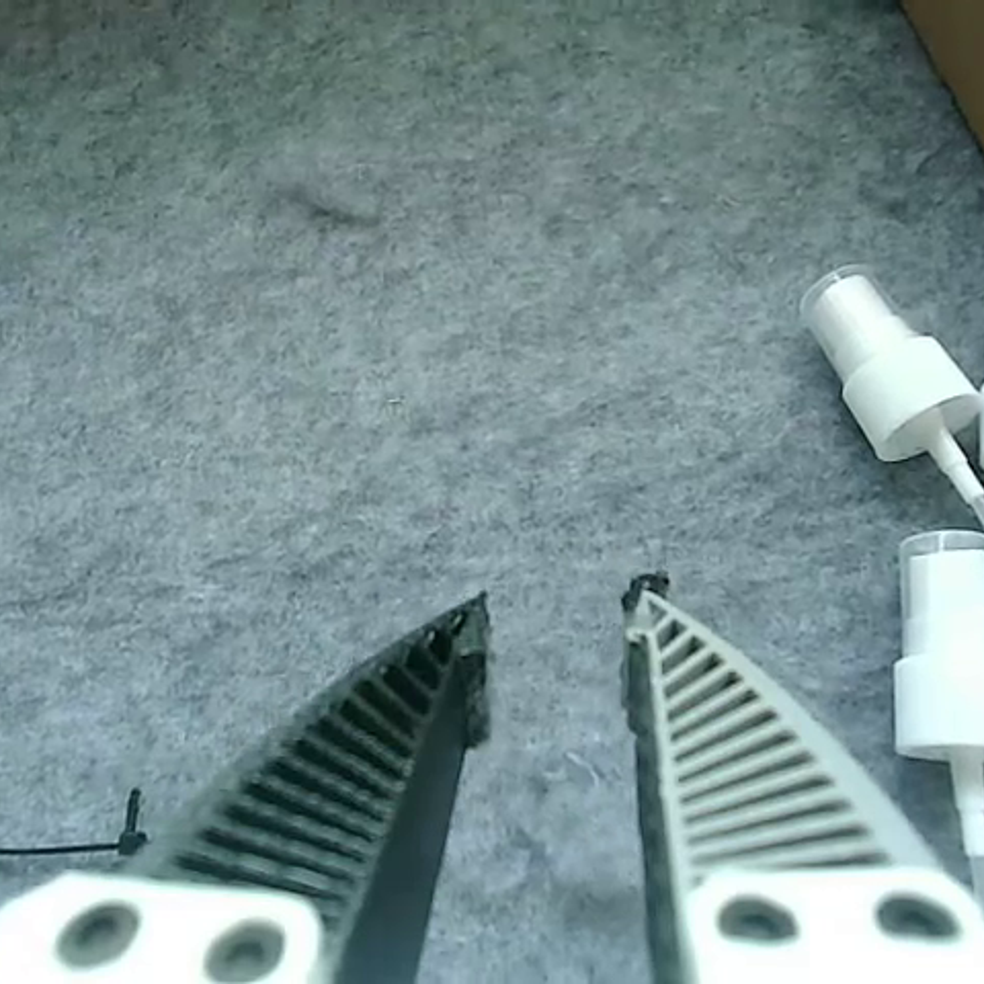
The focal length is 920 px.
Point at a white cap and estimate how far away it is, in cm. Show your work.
Position in the image: (909, 394)
Edges: (836, 272), (935, 438)
Span in the image = √((935 - 836)² + (438 - 272)²) = 193 px
Real span ≈ 4.3 cm
Depth = focal length × real span / span in the image = 920 × 4.3 / 193 = 20.5 cm
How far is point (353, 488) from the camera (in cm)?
22.7
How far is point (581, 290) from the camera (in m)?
0.24
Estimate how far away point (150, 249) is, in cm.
27.0
